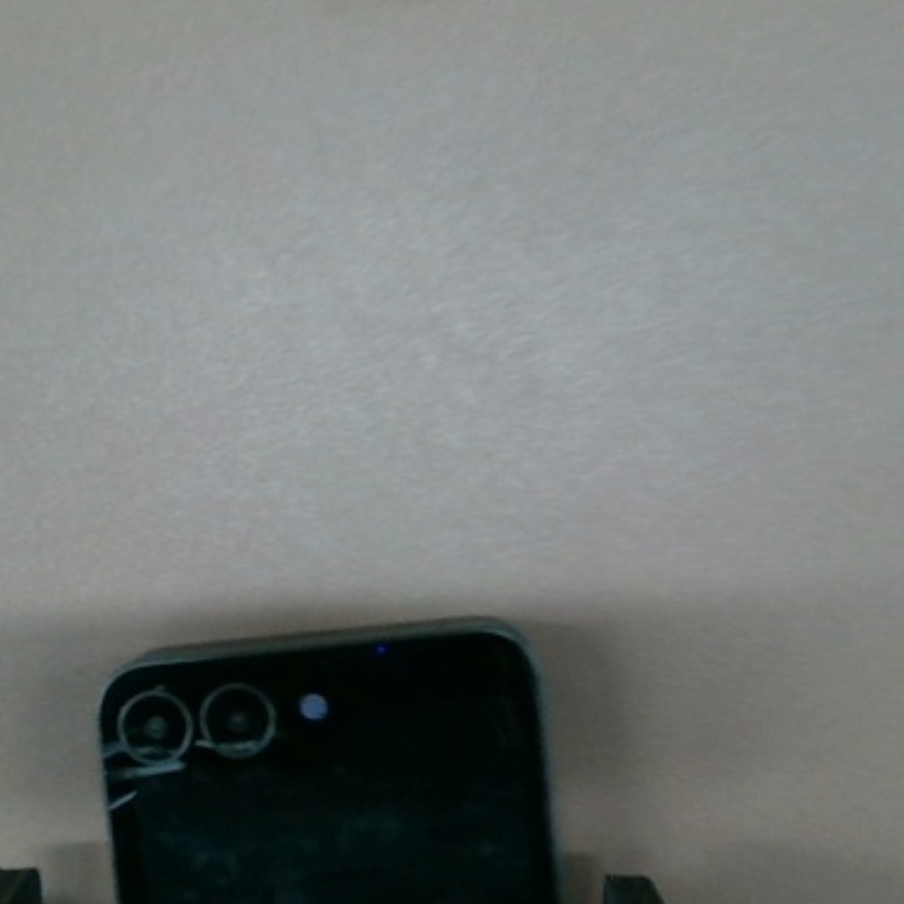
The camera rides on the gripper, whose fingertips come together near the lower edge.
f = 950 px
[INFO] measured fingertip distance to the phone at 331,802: 27 millimeters
